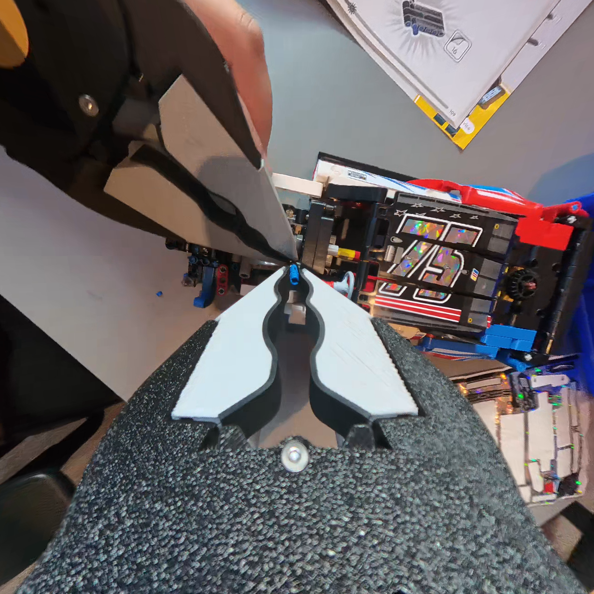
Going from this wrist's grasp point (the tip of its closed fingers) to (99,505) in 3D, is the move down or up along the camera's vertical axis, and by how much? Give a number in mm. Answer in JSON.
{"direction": "down", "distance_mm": 54}

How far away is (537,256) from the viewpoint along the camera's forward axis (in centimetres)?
16.7

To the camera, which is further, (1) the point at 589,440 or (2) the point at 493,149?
(1) the point at 589,440

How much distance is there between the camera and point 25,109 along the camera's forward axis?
3.50 inches

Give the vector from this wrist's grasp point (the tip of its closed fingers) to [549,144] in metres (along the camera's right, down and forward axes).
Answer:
(0.205, -0.110, 0.049)

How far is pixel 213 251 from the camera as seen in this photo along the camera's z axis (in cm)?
17.9

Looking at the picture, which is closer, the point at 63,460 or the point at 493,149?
the point at 493,149

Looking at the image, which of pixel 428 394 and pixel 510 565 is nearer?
pixel 510 565

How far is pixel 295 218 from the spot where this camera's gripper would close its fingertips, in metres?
0.041

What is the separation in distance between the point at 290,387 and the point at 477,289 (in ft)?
0.540

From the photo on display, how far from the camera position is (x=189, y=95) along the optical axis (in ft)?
0.301

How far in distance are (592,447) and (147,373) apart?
44.0cm

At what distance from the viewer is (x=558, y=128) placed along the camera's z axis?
200 millimetres

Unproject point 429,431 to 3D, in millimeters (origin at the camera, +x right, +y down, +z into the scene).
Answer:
(32, 33, 60)

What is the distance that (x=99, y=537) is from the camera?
1.61 inches

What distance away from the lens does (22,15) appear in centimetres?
7.3

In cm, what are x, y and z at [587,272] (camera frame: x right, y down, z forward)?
(20.1, -1.7, 17.3)

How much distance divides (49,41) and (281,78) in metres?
0.152

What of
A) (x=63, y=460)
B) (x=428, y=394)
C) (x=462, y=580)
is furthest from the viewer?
(x=63, y=460)

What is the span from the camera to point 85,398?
0.334 meters

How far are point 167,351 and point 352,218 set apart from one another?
0.615 ft

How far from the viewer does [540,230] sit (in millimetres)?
164

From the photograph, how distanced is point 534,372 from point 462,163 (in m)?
0.203

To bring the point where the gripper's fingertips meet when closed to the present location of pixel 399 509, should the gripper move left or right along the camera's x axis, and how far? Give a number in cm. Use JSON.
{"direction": "right", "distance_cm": 1.9}

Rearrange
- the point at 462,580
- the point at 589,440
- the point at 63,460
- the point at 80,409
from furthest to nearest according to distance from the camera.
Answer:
the point at 63,460 → the point at 80,409 → the point at 589,440 → the point at 462,580

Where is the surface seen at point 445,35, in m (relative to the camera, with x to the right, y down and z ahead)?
(0.110, -0.194, 0.185)
